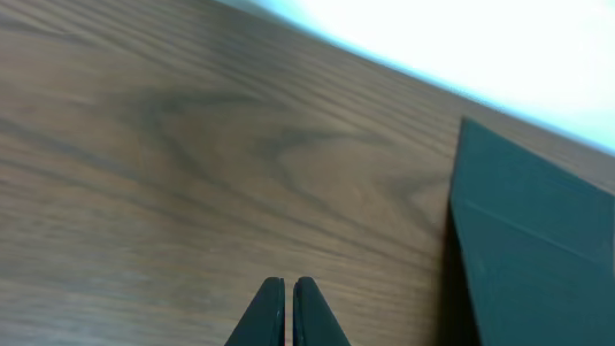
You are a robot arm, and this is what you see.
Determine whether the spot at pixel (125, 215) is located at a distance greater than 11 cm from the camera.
Yes.

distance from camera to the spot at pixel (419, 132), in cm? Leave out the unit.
32

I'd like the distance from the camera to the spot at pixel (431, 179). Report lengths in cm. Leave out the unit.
32

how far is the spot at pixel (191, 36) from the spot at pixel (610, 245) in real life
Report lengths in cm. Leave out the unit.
44

